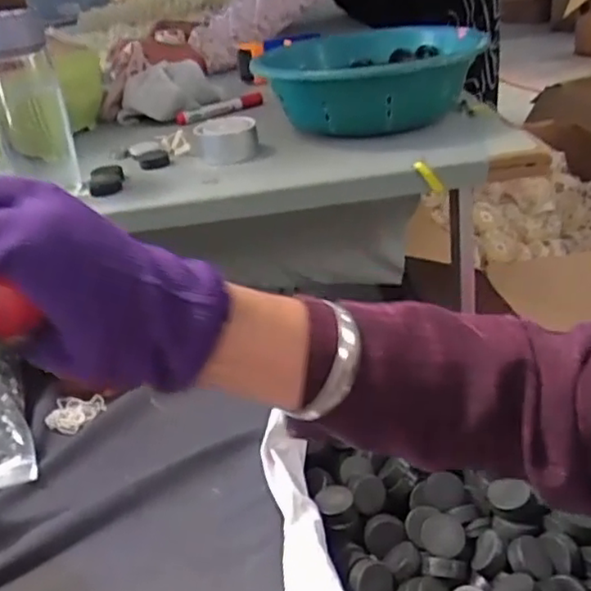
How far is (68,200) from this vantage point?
0.904 ft

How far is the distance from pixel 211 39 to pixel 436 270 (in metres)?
0.576

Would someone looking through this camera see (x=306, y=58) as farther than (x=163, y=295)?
Yes

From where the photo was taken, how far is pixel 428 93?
661 millimetres

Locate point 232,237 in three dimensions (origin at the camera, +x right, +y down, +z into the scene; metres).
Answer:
(-0.064, -0.059, 0.665)

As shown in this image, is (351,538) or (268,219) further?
(268,219)

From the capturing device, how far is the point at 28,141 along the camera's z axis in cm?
66.6

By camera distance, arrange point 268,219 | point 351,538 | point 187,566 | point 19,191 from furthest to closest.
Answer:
point 268,219 → point 351,538 → point 187,566 → point 19,191

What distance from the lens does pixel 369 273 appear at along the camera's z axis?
817mm

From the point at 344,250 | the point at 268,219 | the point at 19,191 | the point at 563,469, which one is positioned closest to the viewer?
the point at 19,191

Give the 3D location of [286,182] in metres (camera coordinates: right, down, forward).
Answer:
(-0.008, -0.107, 0.621)

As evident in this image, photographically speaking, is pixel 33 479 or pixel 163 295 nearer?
pixel 163 295

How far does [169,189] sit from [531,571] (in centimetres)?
45.6

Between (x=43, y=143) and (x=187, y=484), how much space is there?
0.376 meters

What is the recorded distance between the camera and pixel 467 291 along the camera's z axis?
114.7cm

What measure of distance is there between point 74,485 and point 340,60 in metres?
0.577

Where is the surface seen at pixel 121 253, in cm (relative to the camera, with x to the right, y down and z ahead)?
(-7.0, -1.7, 26.5)

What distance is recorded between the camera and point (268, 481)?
1.764 feet

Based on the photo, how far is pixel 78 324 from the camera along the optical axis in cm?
26.7

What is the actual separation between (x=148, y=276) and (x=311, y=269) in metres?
0.532

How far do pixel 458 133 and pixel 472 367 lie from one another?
42.6 cm

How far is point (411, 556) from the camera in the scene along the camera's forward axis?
1.698ft

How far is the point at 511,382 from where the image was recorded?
1.095ft
